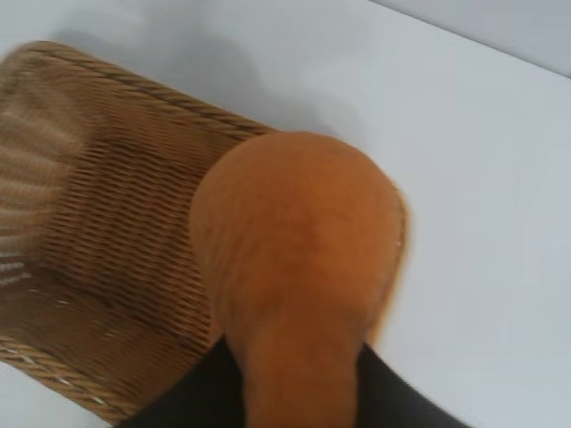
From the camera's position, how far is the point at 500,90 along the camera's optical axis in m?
0.304

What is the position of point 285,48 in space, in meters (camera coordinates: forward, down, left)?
(0.332, -0.112, 0.002)

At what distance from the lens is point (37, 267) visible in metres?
0.321

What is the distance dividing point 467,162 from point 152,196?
0.213m

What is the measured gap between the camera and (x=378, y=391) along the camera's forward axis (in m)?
0.074

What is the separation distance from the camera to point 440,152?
30.0 centimetres

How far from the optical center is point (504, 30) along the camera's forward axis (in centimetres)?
31.3

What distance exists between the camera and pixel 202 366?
81 mm

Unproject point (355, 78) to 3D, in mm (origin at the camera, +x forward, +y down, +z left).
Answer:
(320, -87, -47)

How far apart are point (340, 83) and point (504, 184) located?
0.126m

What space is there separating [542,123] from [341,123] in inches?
5.01

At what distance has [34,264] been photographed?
0.321m

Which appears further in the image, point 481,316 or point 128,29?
point 128,29

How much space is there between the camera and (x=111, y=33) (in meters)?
0.351

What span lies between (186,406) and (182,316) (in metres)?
0.241

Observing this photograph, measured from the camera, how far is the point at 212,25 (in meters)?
0.343

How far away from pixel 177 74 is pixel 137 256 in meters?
0.135

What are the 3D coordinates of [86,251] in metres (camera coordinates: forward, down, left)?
(0.319, 0.032, 0.140)

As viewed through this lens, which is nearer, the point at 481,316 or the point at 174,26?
the point at 481,316

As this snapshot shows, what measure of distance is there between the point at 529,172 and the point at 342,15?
16.7cm
